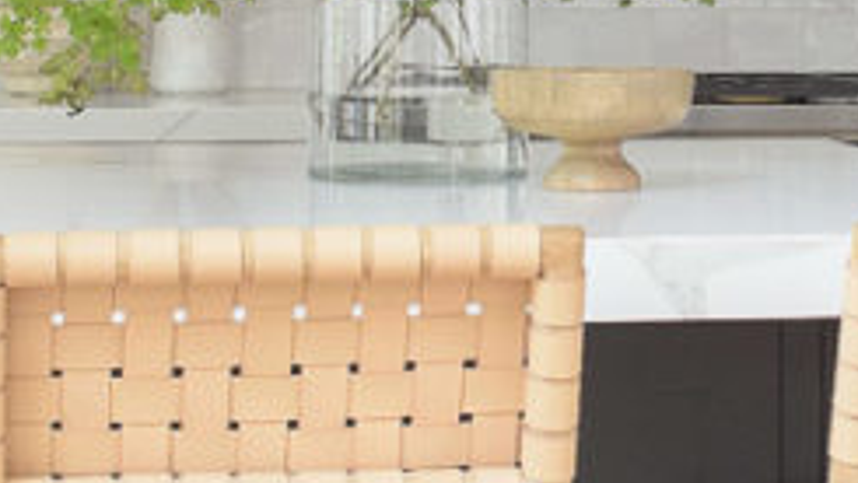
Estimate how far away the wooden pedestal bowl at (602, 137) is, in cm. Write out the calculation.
Opposite edges: (490, 98), (691, 101)
Real size ≈ 18.5 cm
Size in the image = sqrt((691 - 490)^2 + (101 - 98)^2) = 201 px
Focal length ≈ 3250 px
Distance from the camera = focal length * real size / size in the image = 3250 * 18.5 / 201 = 299.1 cm
